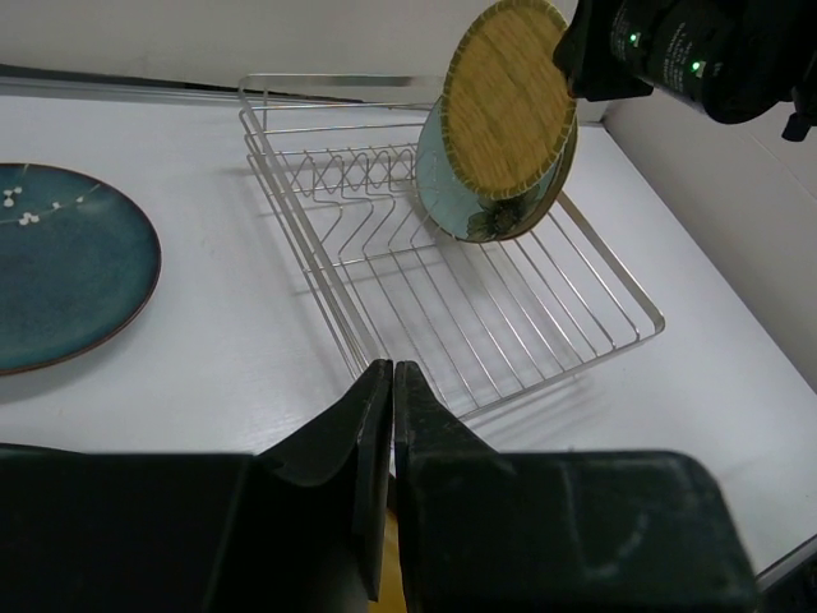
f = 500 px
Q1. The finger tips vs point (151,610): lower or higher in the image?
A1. higher

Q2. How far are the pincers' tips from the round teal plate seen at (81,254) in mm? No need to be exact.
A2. 405

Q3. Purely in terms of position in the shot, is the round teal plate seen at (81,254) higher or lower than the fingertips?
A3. higher

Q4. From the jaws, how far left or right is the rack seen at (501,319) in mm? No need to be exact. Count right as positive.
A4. 109

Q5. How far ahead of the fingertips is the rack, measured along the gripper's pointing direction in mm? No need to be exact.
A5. 275

